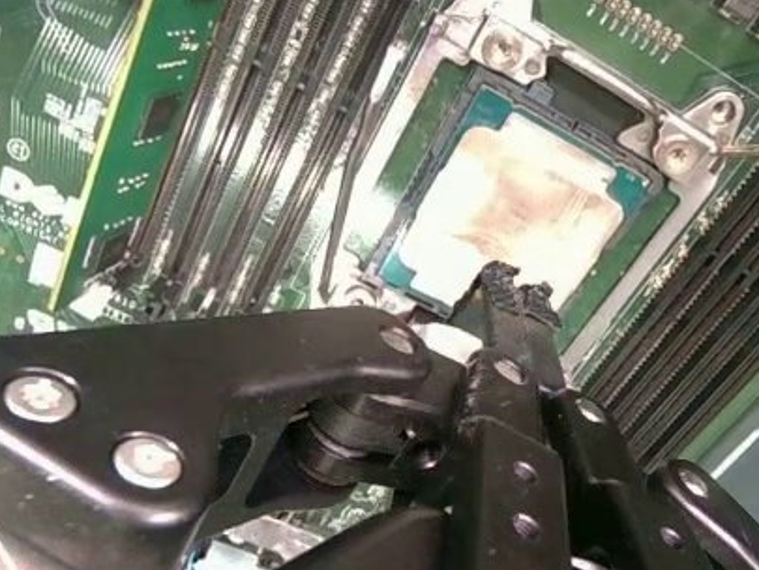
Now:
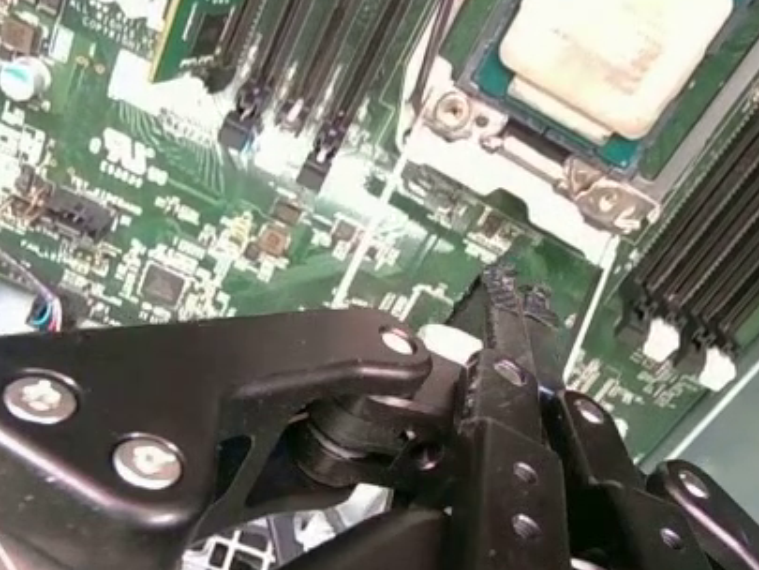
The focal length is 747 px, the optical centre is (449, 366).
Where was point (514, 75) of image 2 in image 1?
[415, 273]
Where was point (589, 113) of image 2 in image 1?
hidden
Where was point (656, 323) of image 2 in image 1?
hidden
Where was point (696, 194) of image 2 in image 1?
[604, 366]
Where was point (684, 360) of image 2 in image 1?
hidden
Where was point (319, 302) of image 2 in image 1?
hidden
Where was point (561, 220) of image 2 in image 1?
hidden
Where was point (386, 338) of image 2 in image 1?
on the gripper
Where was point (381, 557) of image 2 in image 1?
on the gripper
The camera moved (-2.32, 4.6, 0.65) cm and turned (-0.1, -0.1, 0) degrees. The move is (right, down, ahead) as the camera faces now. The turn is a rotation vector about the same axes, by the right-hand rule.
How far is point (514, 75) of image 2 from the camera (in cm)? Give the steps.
In image 1: (415, 273)
Lens distortion: small
Without the rotation = (415, 273) rotated by (0.1, 0.1, 0) degrees = (416, 272)
Parallax in y = 272 - 75 = 197 px
Pixels from centre = 272 - 366 = -94 px
Depth = (focal length * move down - pixels from centre * move ahead) / parallax = (747 * 4.6 - (-94) * 0.65) / 197 = (3436.2 - (-61.1)) / 197 = 3497.3 / 197 = 17.8 cm
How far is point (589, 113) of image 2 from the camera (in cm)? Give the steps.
In image 1: hidden, so can't triangulate
Depth: about 18.0 cm
